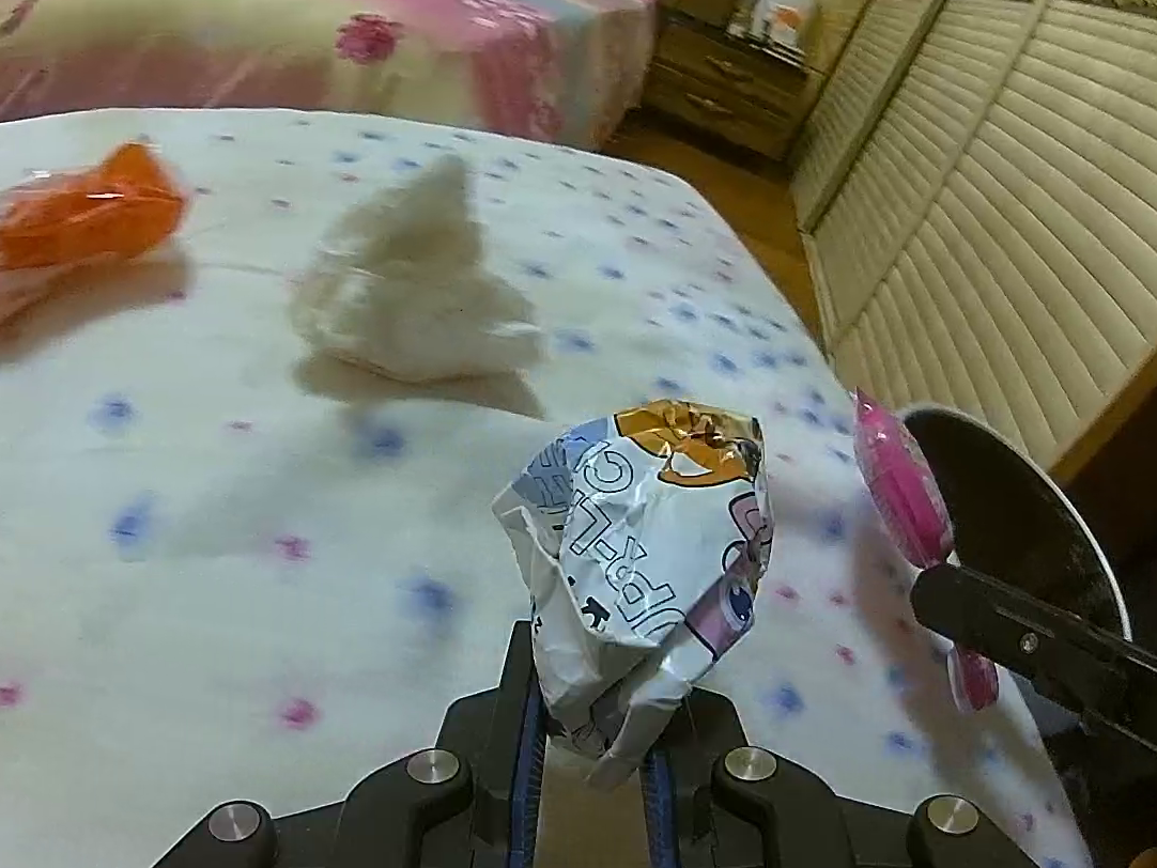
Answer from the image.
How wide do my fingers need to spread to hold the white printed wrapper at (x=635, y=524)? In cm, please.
Close to 3.6 cm.
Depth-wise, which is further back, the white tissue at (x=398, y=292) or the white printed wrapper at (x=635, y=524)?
The white tissue sits farther back.
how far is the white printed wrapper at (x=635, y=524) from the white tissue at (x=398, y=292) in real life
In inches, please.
My estimate is 4.6 in.
